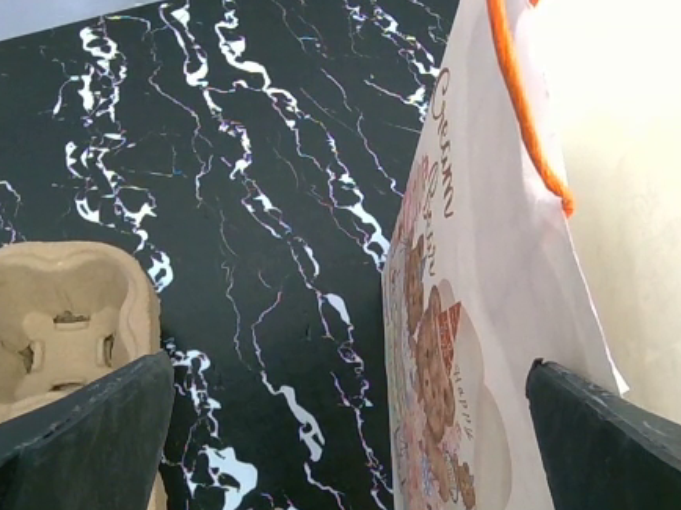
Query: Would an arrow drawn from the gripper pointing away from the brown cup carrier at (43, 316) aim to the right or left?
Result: right
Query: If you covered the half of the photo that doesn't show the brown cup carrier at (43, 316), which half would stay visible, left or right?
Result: left
